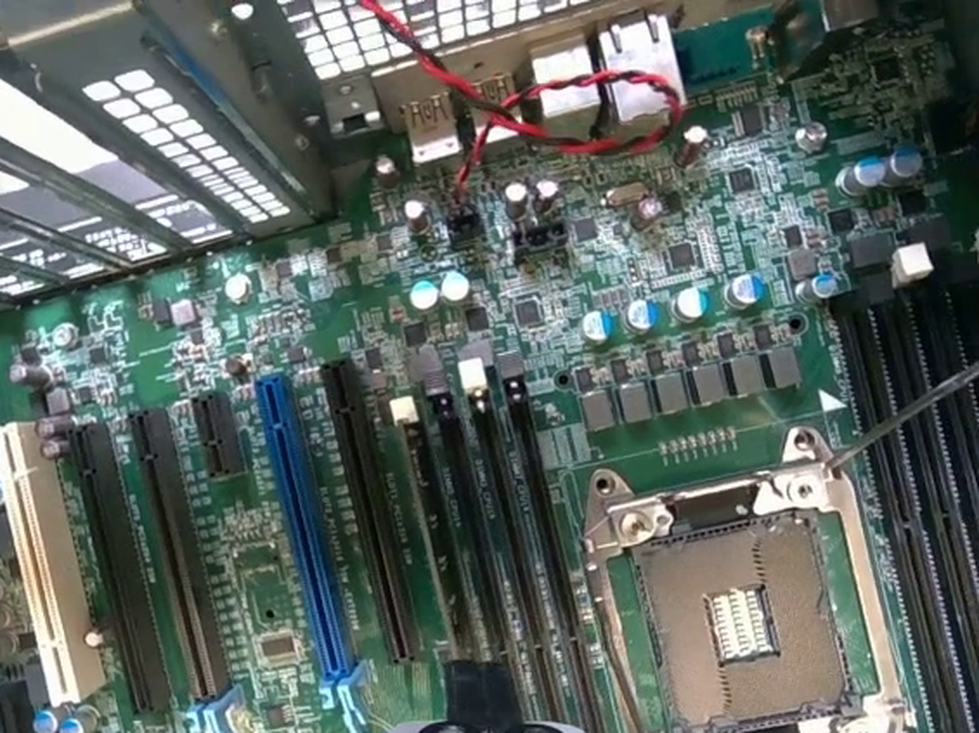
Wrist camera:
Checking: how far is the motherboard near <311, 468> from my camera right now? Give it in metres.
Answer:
about 0.207 m
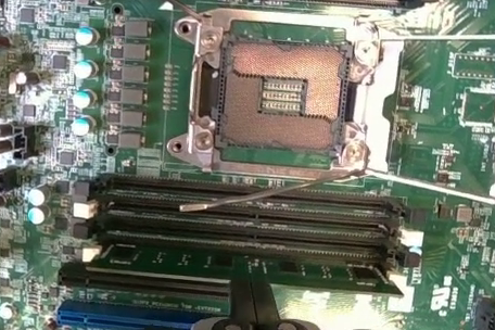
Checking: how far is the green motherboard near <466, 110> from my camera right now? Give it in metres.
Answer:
about 0.198 m
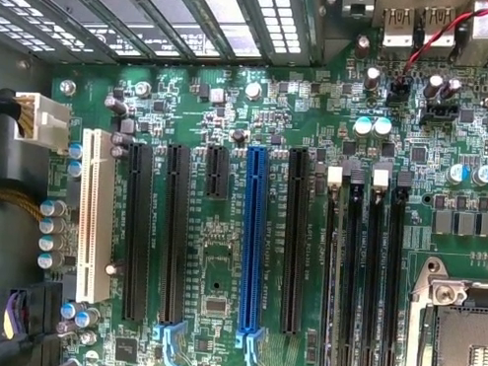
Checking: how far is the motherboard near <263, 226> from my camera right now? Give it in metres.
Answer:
about 0.194 m
